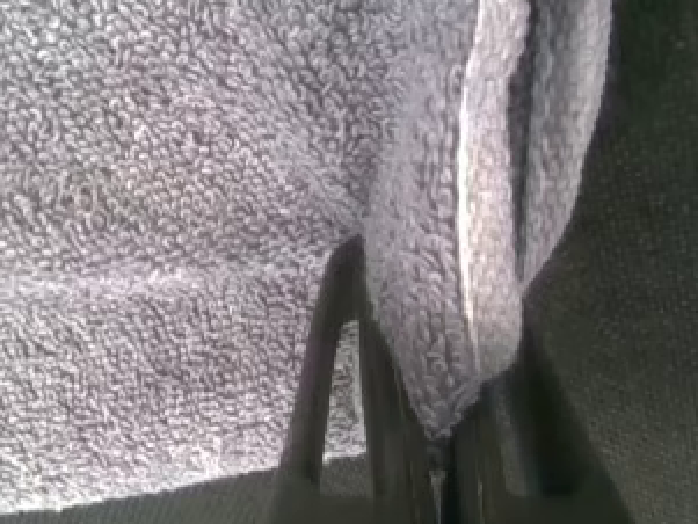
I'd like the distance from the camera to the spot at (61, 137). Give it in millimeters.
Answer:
138mm
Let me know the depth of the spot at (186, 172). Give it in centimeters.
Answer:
13.9cm
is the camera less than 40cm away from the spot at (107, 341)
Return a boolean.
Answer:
true
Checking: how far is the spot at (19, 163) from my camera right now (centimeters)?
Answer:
14.1cm
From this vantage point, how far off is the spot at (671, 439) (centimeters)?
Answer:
15.0cm
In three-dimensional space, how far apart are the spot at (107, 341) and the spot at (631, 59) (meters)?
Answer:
0.115m
